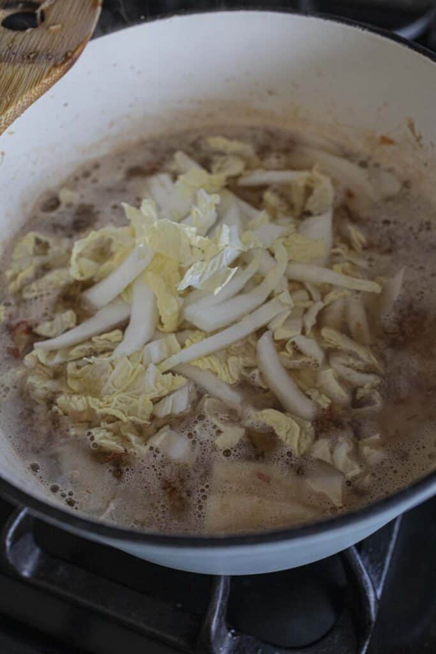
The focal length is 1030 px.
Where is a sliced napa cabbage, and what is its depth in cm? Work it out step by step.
Location: (227, 334)
Edges: (162, 370), (286, 300)
Apparent size = sqrt((286 - 162)^2 + (370 - 300)^2) = 142 px
Real size ≈ 7.8 cm
Depth = focal length * real size / apparent size = 1030 * 7.8 / 142 = 56.6 cm
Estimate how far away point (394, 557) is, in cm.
54.4
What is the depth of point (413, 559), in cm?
54.5
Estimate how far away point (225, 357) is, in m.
0.563
